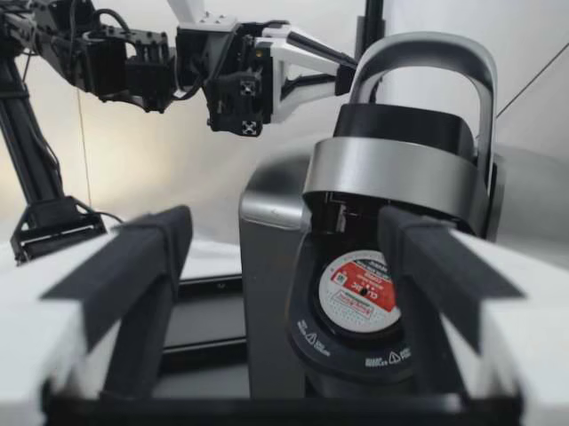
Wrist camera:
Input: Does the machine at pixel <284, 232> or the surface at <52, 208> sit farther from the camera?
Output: the surface at <52, 208>
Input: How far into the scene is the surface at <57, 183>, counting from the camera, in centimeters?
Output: about 64.1 cm
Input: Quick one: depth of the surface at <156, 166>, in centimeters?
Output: about 102.2 cm
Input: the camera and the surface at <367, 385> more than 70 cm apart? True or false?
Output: false
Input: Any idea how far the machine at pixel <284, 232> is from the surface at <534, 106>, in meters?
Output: about 0.313 m
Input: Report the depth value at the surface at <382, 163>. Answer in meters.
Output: about 0.299 m
